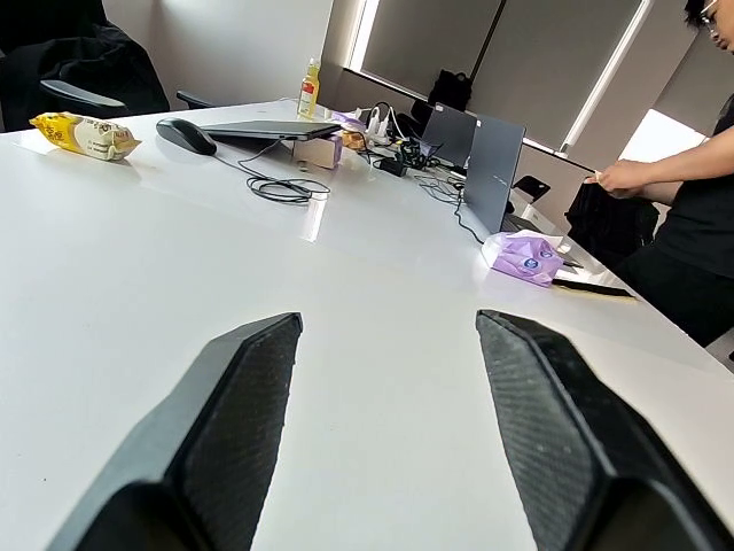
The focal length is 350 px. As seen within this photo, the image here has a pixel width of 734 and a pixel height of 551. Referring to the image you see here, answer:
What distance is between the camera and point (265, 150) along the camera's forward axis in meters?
0.758

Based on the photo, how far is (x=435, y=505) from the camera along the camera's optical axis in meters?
0.212

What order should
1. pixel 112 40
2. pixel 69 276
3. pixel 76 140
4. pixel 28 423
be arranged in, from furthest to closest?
pixel 112 40, pixel 76 140, pixel 69 276, pixel 28 423

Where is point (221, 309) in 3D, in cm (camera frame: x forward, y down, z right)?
(29.3, 0.9, -13.3)

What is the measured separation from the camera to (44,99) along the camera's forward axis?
3.135 feet

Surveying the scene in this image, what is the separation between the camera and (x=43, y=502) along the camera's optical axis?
15.0 cm

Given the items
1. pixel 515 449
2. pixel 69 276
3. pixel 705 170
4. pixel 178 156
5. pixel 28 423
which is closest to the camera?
pixel 515 449

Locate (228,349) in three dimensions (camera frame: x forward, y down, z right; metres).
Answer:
(0.071, 0.010, -0.031)

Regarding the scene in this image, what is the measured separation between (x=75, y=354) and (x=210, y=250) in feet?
0.555

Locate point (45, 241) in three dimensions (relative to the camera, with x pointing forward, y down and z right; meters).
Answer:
(0.286, -0.047, -0.275)

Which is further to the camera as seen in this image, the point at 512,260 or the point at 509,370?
the point at 512,260

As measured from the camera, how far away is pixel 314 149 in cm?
78.3

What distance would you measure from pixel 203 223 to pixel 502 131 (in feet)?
2.156

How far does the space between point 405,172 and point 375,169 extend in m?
0.119

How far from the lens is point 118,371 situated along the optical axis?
215mm

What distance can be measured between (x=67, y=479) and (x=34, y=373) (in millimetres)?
73

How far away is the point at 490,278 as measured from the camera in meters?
0.585

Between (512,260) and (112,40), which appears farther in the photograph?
(112,40)

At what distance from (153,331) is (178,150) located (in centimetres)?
45.3

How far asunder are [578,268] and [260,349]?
909mm

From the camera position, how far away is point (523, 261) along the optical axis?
0.608 meters

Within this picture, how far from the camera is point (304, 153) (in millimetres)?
787

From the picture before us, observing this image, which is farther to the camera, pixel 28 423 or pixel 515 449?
pixel 28 423
